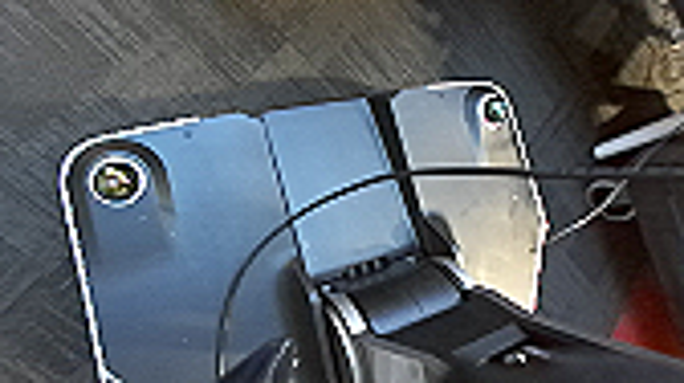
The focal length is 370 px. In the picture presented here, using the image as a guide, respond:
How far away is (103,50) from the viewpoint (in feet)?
1.937

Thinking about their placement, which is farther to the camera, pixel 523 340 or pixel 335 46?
pixel 335 46

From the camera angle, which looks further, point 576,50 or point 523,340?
point 576,50

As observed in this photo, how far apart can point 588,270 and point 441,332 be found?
0.970 meters

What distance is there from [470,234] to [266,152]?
1.044 ft

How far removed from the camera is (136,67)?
61.0cm

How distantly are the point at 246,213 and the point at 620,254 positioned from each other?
1.215 metres

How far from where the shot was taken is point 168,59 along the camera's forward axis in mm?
629

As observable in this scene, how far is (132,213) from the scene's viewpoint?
39.2 cm

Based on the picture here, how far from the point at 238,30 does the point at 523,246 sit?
2.035 feet

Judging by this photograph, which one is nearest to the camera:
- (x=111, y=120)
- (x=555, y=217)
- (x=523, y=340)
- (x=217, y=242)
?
(x=523, y=340)

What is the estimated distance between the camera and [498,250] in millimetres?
557

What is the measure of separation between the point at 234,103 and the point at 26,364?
53.8 centimetres

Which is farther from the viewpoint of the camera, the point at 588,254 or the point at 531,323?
the point at 588,254

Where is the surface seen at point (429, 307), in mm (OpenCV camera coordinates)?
(98, 112, 386)

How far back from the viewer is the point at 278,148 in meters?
0.496

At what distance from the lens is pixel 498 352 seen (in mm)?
299

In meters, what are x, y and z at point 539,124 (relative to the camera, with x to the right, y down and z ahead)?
(0.556, -0.213, 1.000)

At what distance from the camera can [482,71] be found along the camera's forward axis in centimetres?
91.0

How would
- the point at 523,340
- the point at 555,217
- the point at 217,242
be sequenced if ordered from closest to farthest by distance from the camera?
the point at 523,340 < the point at 217,242 < the point at 555,217

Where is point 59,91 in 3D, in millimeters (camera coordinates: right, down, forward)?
(-436, -173, 569)

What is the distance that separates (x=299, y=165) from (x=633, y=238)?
118.7 cm

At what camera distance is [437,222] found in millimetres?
523
